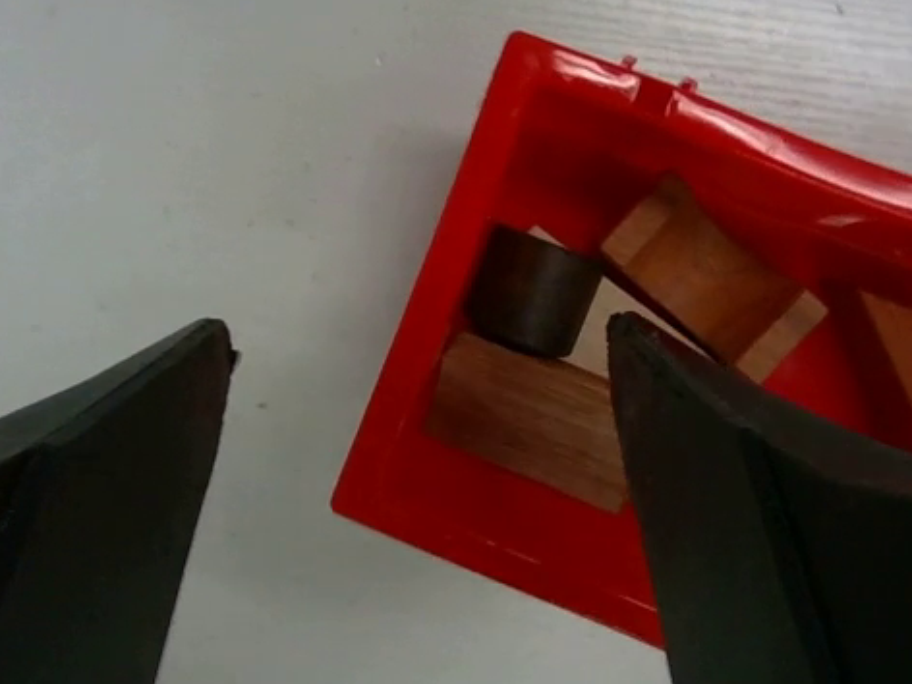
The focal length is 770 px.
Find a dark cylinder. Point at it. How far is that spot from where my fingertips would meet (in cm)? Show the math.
Where the fingertips would meet: at (417, 336), depth: about 14.9 cm
Dark cylinder: at (530, 294), depth: about 21.9 cm
Ahead = object depth - fingertip depth = 21.9 - 14.9 = 7.0 cm
Right of the fingertips: about 3.0 cm
Down from the fingertips: about -0.3 cm
Straight-line distance = sqrt(ahead^2 + right^2 + down^2) = sqrt(7.0^2 + 3.0^2 + (-0.3)^2) = 7.6 cm
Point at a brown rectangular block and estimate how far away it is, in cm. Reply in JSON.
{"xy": [528, 422], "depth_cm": 20.8}
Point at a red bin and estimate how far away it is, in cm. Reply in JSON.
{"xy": [402, 487], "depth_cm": 18.8}
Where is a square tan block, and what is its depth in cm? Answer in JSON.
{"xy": [702, 275], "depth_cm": 21.8}
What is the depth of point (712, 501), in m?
0.091
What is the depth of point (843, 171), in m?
0.166
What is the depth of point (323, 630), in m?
0.259
